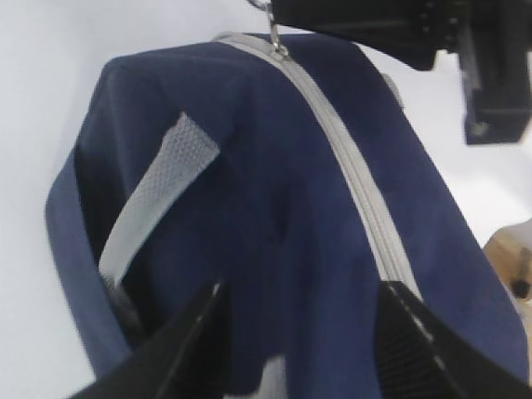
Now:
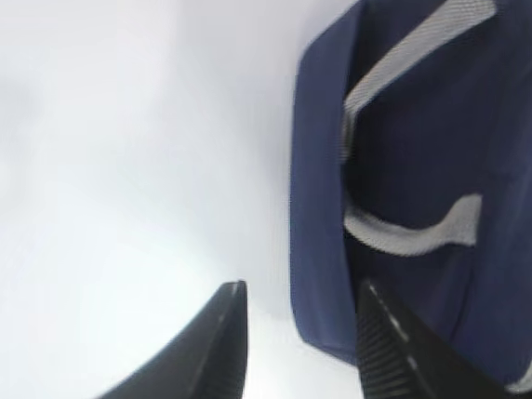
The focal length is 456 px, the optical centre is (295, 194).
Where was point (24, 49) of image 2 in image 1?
out of view
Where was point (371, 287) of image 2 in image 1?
on the gripper
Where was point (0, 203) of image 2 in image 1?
out of view
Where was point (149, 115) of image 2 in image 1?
out of view
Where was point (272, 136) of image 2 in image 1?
[28, 262]
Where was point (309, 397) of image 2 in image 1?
out of view
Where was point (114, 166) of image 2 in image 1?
out of view
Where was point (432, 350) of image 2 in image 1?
on the gripper
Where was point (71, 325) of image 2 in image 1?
out of view
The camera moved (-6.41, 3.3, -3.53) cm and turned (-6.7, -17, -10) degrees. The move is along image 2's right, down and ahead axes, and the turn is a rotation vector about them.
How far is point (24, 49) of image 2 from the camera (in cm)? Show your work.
In image 1: out of view, so can't triangulate
Depth ≈ 37.5 cm
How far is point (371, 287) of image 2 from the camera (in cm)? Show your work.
In image 1: it moves with the camera, so can't triangulate
Depth ≈ 11.2 cm
